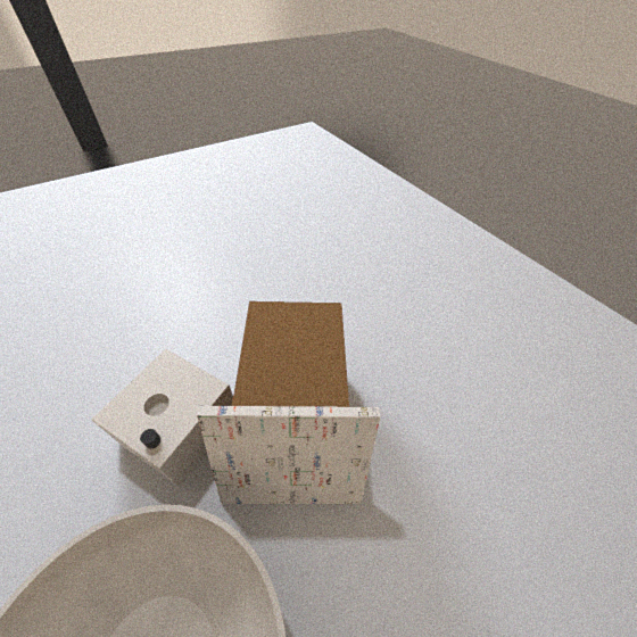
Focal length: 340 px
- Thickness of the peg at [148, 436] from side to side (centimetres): 1.1 cm
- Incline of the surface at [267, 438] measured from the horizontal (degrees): 75°
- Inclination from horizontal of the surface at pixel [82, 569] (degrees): 52°
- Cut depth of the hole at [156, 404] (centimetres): 0.9 cm
